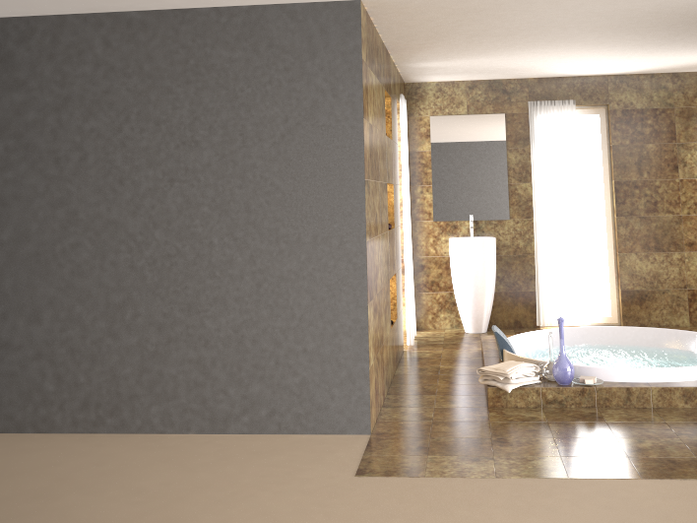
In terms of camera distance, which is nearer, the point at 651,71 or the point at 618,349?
the point at 618,349

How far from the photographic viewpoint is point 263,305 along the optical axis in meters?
5.11

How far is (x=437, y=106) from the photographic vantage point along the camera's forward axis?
28.4 feet

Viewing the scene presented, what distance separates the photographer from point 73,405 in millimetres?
5304

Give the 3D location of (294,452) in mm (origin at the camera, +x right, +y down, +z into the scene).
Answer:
(-279, 979, 4791)

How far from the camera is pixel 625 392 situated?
548 cm

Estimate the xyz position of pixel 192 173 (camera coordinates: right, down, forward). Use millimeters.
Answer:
(-932, -522, 5108)

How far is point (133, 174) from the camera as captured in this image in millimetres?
5159

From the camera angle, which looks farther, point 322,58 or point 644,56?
point 644,56

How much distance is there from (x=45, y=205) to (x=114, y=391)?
1176 mm

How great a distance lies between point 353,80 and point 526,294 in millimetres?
4344

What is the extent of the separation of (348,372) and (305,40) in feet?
6.36

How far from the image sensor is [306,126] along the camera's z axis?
4994 millimetres

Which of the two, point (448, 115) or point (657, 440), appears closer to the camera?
point (657, 440)

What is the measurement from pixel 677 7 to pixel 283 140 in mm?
2699

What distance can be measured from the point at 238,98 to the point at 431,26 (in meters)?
1.56

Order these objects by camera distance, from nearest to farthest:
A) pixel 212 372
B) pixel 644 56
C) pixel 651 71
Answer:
pixel 212 372
pixel 644 56
pixel 651 71

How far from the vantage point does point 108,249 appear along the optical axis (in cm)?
521

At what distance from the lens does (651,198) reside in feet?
27.7

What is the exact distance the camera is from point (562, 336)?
219 inches

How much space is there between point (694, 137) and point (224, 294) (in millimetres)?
5441

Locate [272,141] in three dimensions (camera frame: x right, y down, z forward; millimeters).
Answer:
(-455, -707, 5032)

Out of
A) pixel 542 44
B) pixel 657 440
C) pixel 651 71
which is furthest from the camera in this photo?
pixel 651 71
